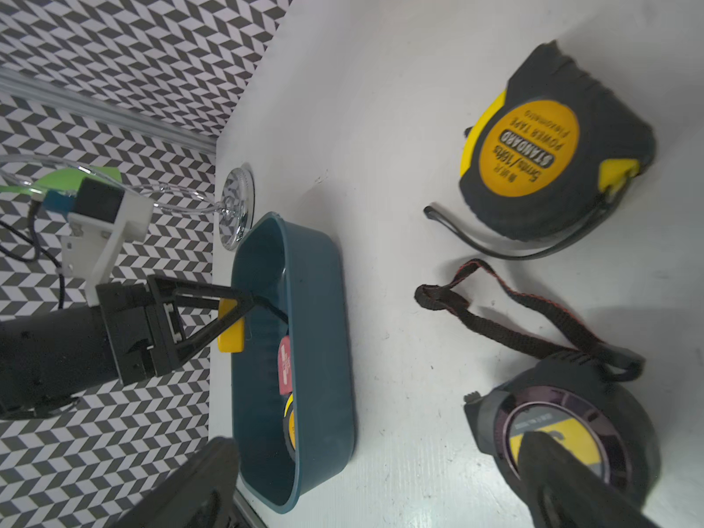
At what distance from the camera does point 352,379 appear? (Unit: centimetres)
26.3 cm
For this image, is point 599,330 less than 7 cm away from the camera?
no
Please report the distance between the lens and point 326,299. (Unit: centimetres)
26.3 cm
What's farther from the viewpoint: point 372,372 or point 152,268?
point 152,268
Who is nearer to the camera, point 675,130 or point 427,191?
point 675,130
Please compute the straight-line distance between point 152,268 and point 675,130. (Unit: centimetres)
79.1 cm
